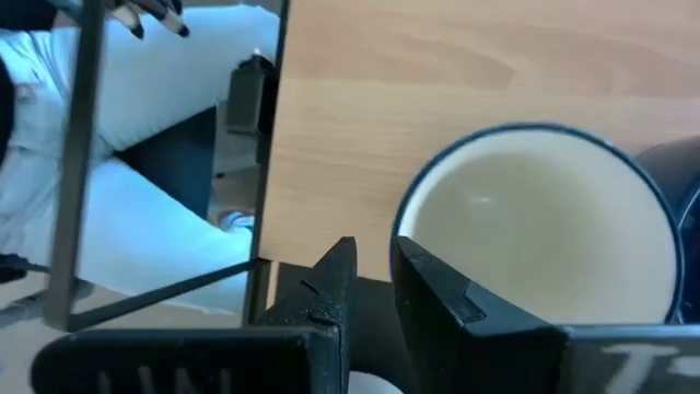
How far apart, point to point, are pixel (352,222) and pixel (356,232)? Use inches. Return JSON.
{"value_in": 0.3}

How far away from the viewer does pixel (606,375) sit? Use inches. Return JSON.
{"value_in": 1.4}

Give me the depth of pixel (352,222). Use inches. Return JSON.
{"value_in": 9.1}

Estimate the distance from the camera to pixel (557,45). Use inches. Return JSON.
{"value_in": 7.9}

